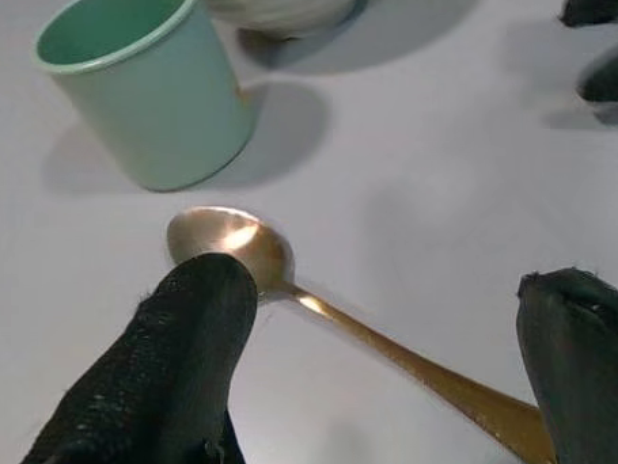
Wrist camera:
Q: Verify: the spot at pixel <512, 219> has smaller depth from the camera than the spot at pixel <497, 76>.
A: Yes
Q: quick q: the spot at pixel <97, 116> under 40 centimeters from the cam?
A: Yes
Q: From the viewpoint of this shot, is the spot at pixel <503, 92> under 50 centimeters away?
A: Yes
Q: How much is the distance from the spot at pixel <497, 76> to the spot at pixel <97, 116>? (in cm)
A: Approx. 19.2 centimeters
Q: How far back from the lens is the spot at pixel <314, 414>? (in cm)
A: Approx. 19.2 centimeters
Q: What depth does the camera see the spot at pixel <338, 282> at? (in cm)
A: Approx. 22.4 centimeters
Q: In this picture, how far from the camera is the spot at pixel <439, 56>? (in cm)
A: Approx. 29.9 centimeters
